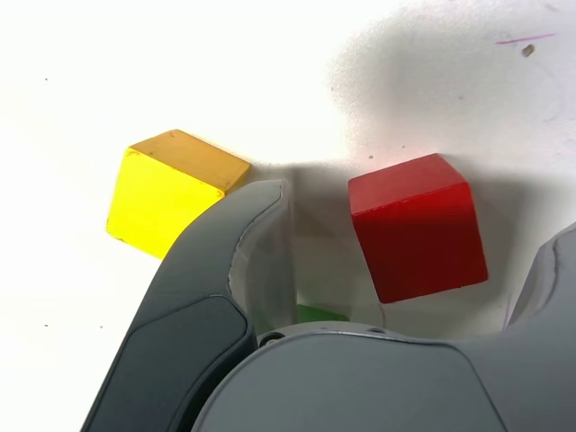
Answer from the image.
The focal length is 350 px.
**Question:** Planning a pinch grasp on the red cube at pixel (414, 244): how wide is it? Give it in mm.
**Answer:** 40 mm

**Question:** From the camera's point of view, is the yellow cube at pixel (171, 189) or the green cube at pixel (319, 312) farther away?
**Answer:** the green cube

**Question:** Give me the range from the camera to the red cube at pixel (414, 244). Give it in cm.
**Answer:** 12.5 cm

